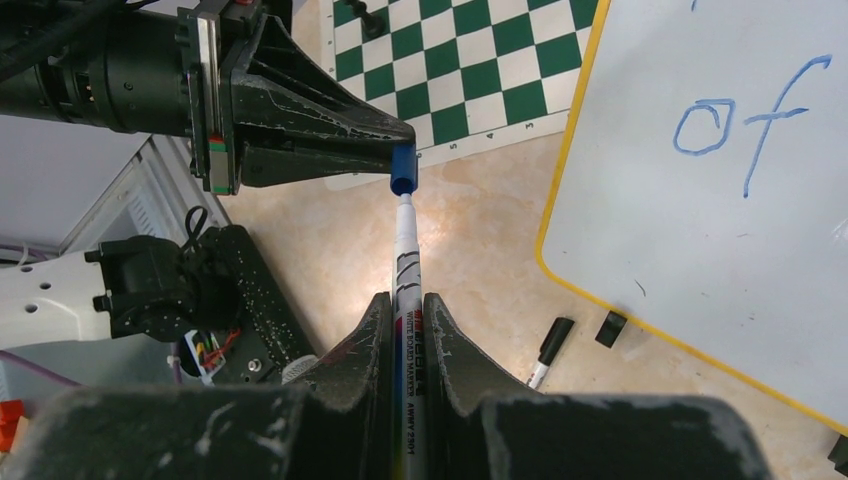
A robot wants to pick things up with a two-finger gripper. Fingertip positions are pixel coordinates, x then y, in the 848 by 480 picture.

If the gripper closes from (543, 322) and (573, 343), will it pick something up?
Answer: Yes

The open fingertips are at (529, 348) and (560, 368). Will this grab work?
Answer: Yes

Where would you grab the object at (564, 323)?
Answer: [[524, 340], [574, 364]]

